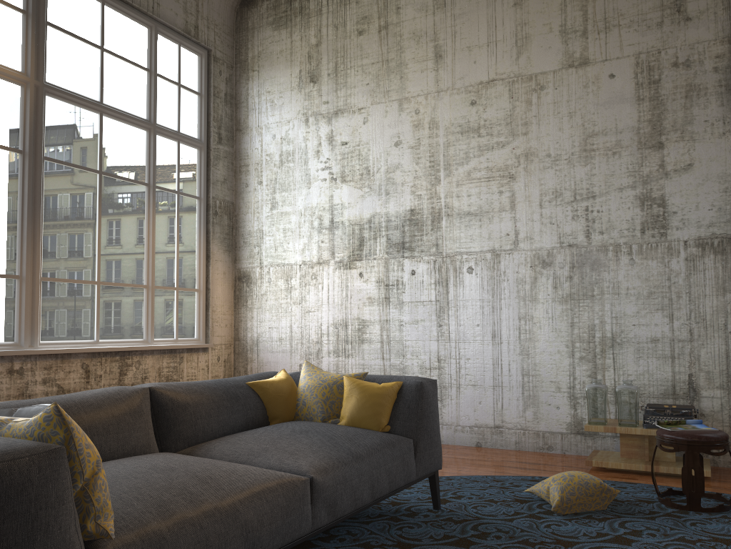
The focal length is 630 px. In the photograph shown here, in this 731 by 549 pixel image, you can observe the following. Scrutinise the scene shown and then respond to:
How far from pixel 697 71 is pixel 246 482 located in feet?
16.5

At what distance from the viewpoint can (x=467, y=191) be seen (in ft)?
20.4

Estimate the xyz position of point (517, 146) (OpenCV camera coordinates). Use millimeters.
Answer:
(1443, -1406, 5990)

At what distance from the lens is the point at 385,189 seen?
21.7 feet

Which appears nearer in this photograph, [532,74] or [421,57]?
[532,74]

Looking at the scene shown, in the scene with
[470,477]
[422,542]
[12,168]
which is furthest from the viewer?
[12,168]

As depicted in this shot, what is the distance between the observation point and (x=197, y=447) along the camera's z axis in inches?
124

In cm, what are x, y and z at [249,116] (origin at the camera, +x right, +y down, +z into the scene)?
(-137, -212, 750)

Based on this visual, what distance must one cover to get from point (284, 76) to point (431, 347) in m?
3.57

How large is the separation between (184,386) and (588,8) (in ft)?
16.1

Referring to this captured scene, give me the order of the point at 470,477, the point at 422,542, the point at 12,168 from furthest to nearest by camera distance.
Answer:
the point at 12,168 > the point at 470,477 > the point at 422,542

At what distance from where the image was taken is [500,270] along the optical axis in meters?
6.02

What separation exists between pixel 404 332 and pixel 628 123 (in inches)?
111

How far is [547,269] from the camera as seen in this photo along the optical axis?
5.81 meters

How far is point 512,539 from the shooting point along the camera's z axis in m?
3.38

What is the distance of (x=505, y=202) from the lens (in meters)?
6.02

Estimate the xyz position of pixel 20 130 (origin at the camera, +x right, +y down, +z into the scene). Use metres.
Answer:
(-2.86, -1.36, 5.24)

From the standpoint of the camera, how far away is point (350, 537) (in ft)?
11.2

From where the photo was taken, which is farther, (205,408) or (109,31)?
(109,31)

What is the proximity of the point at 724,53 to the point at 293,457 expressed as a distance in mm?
4872

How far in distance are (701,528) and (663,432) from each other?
66 cm

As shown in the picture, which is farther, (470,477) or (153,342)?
(153,342)

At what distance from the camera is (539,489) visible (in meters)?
4.07
